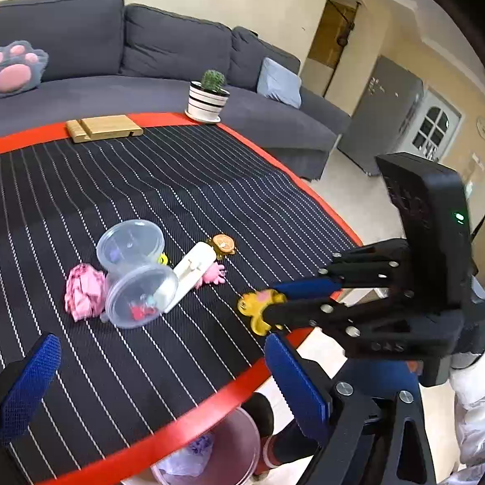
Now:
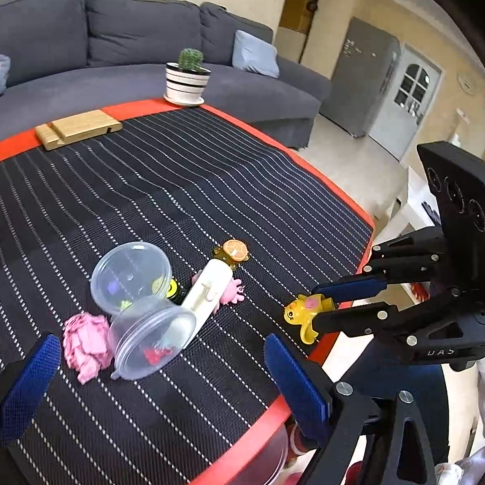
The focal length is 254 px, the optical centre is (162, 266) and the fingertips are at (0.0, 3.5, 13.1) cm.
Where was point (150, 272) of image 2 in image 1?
[146, 247]
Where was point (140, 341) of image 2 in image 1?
[128, 285]
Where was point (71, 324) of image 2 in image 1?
[75, 271]
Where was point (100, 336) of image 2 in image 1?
[97, 284]
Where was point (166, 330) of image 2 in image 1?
[153, 291]
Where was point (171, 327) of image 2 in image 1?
[156, 289]
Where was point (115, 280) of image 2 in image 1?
[117, 250]
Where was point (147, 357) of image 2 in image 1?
[132, 312]
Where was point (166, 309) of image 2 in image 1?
[154, 264]
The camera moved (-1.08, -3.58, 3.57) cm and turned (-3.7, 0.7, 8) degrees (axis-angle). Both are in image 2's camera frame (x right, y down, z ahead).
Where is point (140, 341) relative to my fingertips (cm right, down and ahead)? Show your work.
Same point in image 1: (128, 285)
Lens distortion: small
Corrected for the turn = (128, 285) rotated by (3.7, -0.7, -8) degrees = (127, 273)
Shift in y = 273 - 341 = -68 px
Pixels from centre = 273 - 266 = 7 px
Depth = (focal length * move down - pixels from centre * move ahead) / shift = (254 * (-3.58) - 7 * 3.57) / (-68) = (-909.32 - 24.99) / (-68) = -934.31 / (-68) = 13.7 cm
Right of the camera: about -1.2 cm
Down from the camera: about 4.2 cm
Offset = (right, down, depth) - fingertips = (-1.2, 4.2, 13.7) - (0.0, 3.5, 13.1) = (-1.2, 0.7, 0.6) cm
Between the fingers? yes
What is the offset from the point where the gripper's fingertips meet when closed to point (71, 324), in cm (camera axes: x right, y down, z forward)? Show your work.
Same point in image 1: (75, 271)
Lens distortion: small
Corrected for the turn = (75, 271) rotated by (3.7, -0.7, -8) degrees = (72, 267)
Shift in y = 267 - 324 = -57 px
Pixels from centre = 267 - 266 = 1 px
Depth = (focal length * move down - pixels from centre * move ahead) / shift = (254 * (-3.58) - 1 * 3.57) / (-57) = (-909.32 - 3.57) / (-57) = -912.89 / (-57) = 16.0 cm
Right of the camera: about -6.1 cm
Down from the camera: about 3.9 cm
Offset = (right, down, depth) - fingertips = (-6.1, 3.9, 16.0) - (0.0, 3.5, 13.1) = (-6.1, 0.4, 2.9) cm
Between the fingers? no
